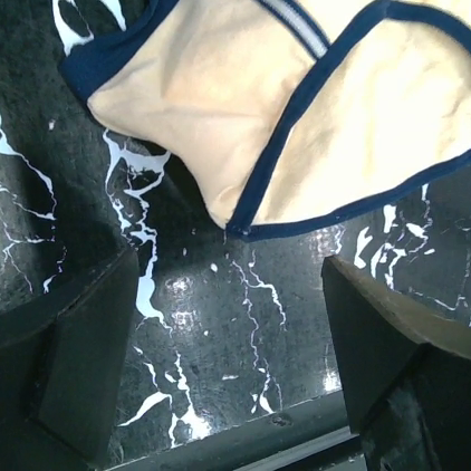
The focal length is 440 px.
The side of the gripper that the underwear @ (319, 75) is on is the right.
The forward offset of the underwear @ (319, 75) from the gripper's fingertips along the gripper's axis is 6.0 cm.
